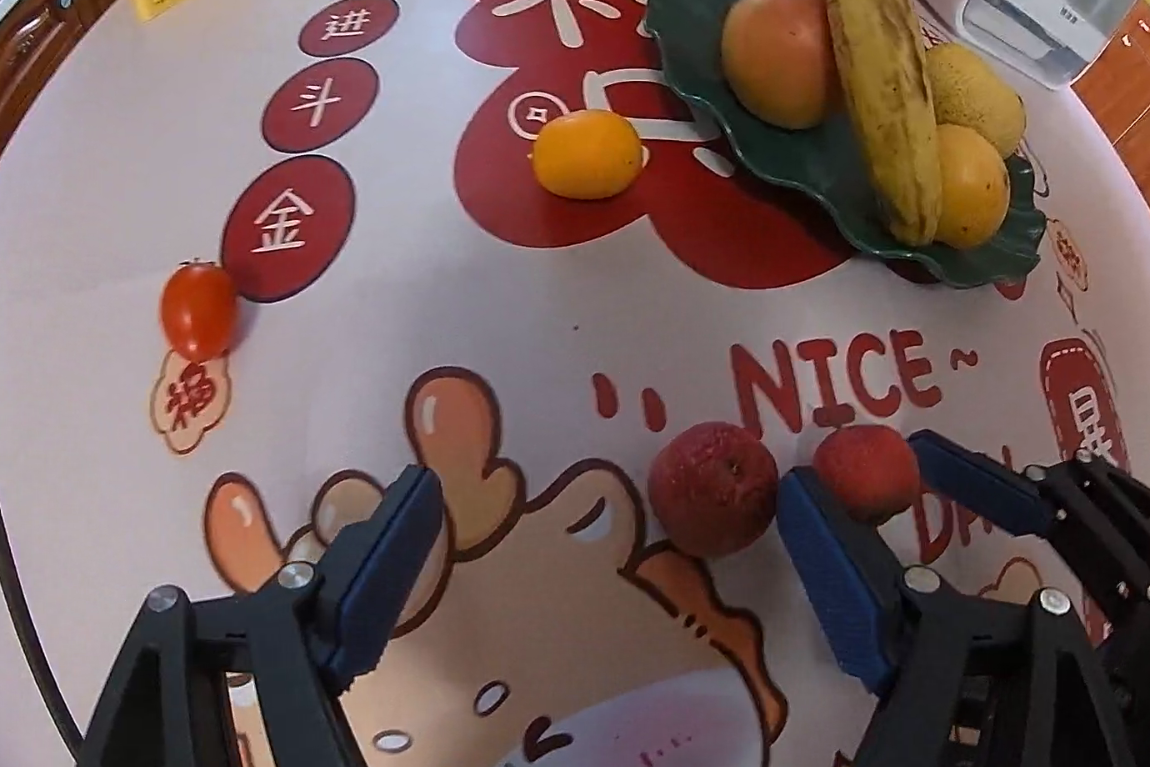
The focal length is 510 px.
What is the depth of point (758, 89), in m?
0.182
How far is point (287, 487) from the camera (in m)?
0.121
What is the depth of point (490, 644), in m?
0.114
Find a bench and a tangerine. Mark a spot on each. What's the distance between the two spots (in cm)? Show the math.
Bench: at (457, 309), depth ≈ 15.1 cm
Tangerine: at (588, 153), depth ≈ 15.3 cm
Offset across the image ≈ 6.3 cm
Depth offset = 15.3 - 15.1 = 0.2 cm
Distance = sqrt(offset across the image^2 + depth offset^2) = sqrt(6.3^2 + 0.2^2) = 6.3 cm
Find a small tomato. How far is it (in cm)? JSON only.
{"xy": [197, 309], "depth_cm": 11.5}
